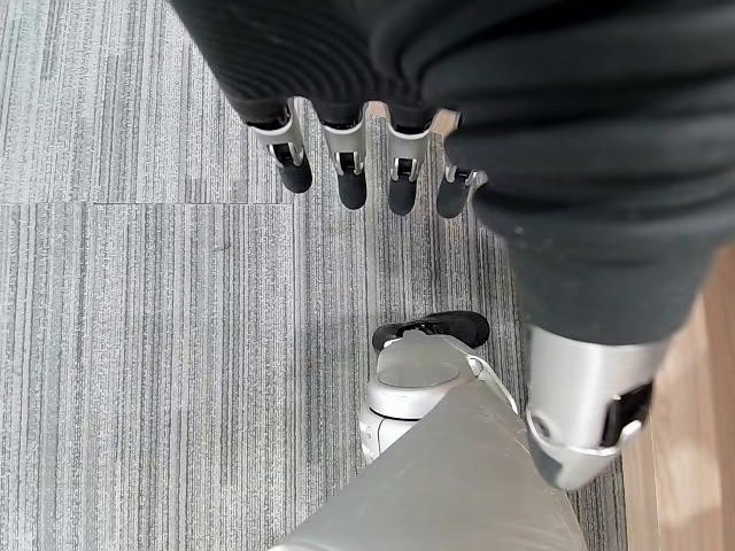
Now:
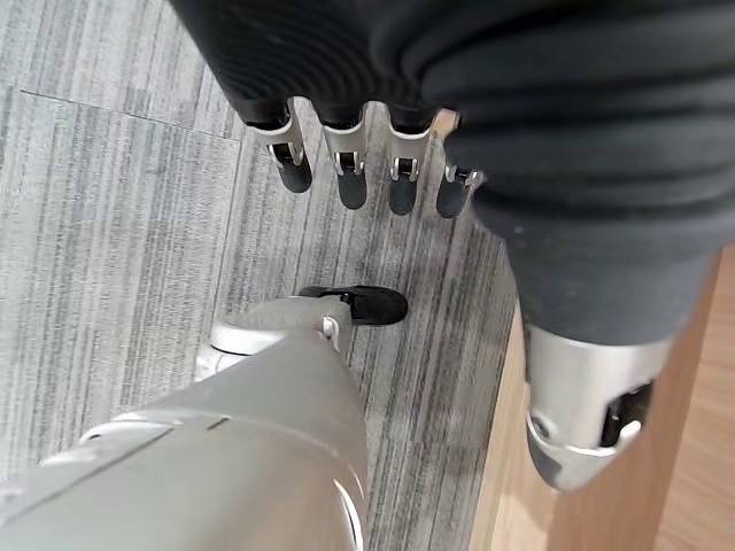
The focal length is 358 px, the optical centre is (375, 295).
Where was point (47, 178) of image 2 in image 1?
[127, 276]
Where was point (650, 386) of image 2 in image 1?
on the gripper
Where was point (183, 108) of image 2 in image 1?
[236, 186]
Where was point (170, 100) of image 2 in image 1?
[224, 182]
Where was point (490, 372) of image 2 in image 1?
hidden
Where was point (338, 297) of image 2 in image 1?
[419, 330]
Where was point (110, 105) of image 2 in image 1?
[173, 198]
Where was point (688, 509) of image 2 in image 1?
out of view
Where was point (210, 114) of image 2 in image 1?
[261, 186]
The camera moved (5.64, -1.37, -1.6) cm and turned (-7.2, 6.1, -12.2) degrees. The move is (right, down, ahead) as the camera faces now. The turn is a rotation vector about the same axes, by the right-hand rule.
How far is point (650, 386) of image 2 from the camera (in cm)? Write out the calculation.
Match in image 1: it moves with the camera, so can't triangulate
Estimated depth ≈ 6.9 cm
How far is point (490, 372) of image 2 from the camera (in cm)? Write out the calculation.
Match in image 1: hidden, so can't triangulate
Estimated depth ≈ 65.4 cm
